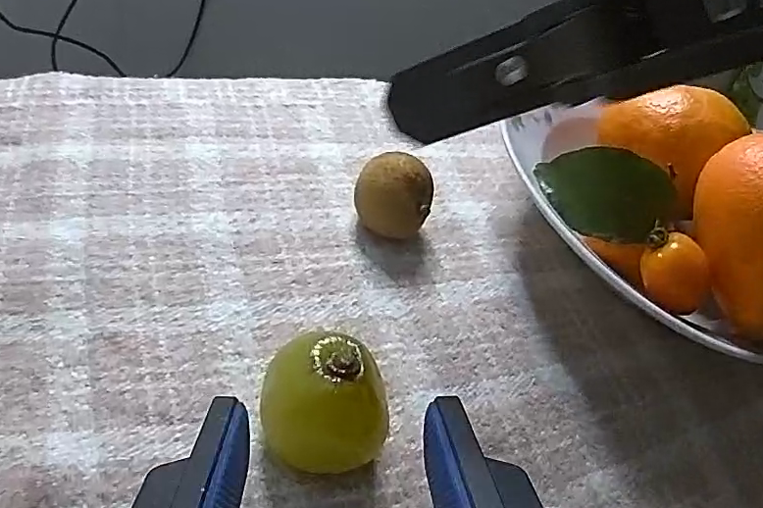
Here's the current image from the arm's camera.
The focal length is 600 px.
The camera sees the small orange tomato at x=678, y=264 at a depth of 17 centimetres.
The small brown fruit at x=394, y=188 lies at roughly 20 centimetres from the camera.
